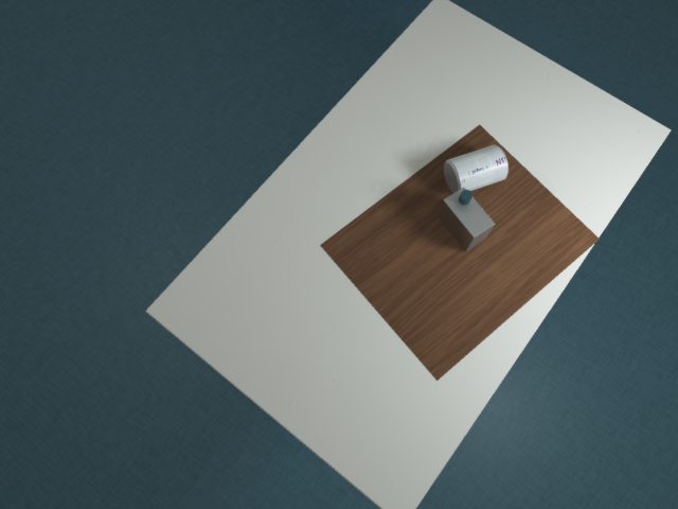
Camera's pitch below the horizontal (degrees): 70
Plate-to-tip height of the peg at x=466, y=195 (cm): 2.1
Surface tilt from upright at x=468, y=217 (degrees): 90
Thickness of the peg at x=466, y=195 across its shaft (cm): 2.3
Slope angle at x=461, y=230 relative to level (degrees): 89
